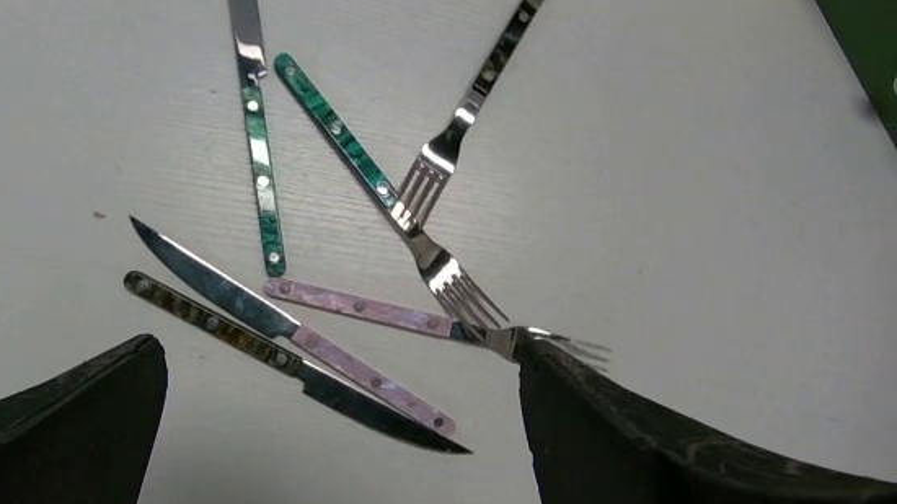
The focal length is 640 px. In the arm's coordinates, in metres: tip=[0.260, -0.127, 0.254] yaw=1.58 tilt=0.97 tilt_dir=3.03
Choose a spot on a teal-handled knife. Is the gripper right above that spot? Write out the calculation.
Teal-handled knife: pixel (247, 25)
Spot straight below the gripper: (292, 337)
Gap right in the picture ≈ -0.029 m
Gap up in the picture ≈ 0.190 m
Picture right, in the arm's axes = (cos(yaw), sin(yaw)) = (cos(1.58), sin(1.58)) = (-0.009, 1.000)
Picture up, in the arm's axes = (-sin(yaw), cos(yaw)) = (-1.000, -0.009)
Move = gap right × picture right + gap up × picture up = -0.029 × (-0.009, 1.000) + 0.190 × (-1.000, -0.009) = (-0.190, -0.031) m
Goal = tip + move = (0.260, -0.127) + (-0.190, -0.031) = (0.070, -0.158) m
Distance to move = √((-0.190)² + (-0.031)²) = 0.193 m
Lined up (within 0.02 m)? 0.193 ≥ 0.02, so no
